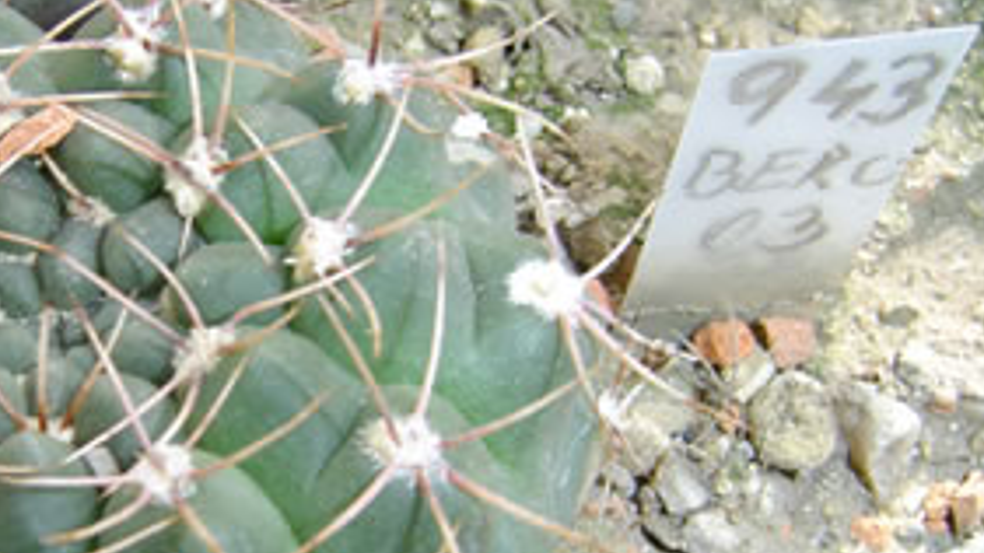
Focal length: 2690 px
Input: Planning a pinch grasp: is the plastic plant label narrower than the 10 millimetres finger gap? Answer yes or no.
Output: No
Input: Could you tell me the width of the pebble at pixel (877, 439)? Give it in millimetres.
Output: Roughly 8 millimetres
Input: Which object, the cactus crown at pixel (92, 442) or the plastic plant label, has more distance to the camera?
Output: The plastic plant label
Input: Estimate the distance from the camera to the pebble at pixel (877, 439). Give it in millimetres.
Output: Roughly 283 millimetres
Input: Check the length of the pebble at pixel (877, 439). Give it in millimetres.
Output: Roughly 12 millimetres
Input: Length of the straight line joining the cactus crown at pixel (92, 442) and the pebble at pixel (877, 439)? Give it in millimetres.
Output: Roughly 107 millimetres
